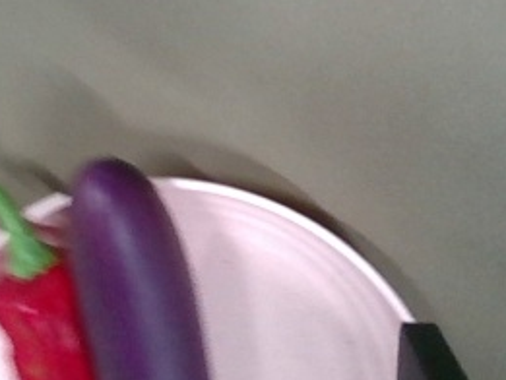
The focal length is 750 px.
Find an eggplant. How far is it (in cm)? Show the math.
Location: (134, 285)
Endpoints: (95, 363), (202, 341)
Size in pixels = √((202 − 95)² + (363 − 341)²) = 109 px
True size ≈ 3.7 cm
Distance = focal length × true size / size in pixels = 750 × 3.7 / 109 = 25.5 cm
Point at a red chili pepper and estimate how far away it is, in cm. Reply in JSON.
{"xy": [31, 297], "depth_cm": 26.4}
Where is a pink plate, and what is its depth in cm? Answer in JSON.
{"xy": [303, 320], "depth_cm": 28.5}
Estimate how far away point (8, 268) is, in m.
0.281
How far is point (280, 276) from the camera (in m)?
0.281
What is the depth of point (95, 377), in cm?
26.9
